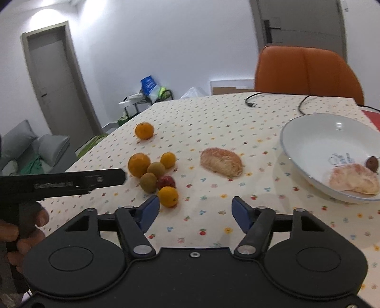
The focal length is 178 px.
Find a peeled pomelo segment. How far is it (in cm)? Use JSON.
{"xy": [221, 163], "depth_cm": 24.5}
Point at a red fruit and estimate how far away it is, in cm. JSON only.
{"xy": [166, 181], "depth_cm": 22.3}
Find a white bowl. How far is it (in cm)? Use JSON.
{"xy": [320, 135], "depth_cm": 24.5}
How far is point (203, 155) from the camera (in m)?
0.27
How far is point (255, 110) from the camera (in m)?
0.40
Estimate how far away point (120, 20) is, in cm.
153.3
